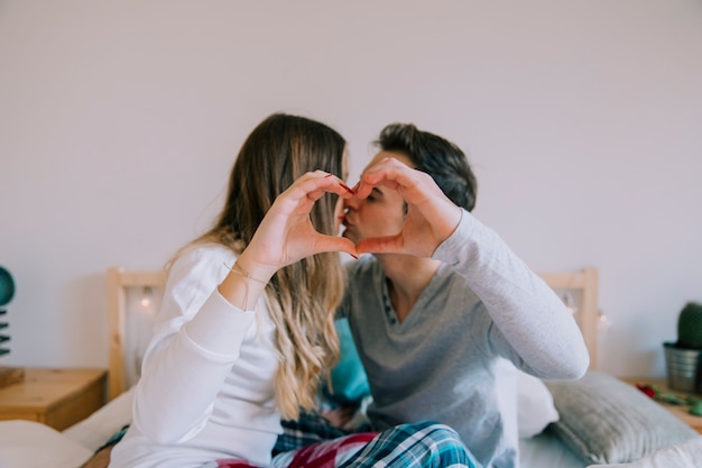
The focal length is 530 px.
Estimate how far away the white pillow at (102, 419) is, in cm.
143.3
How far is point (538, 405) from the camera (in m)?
1.382
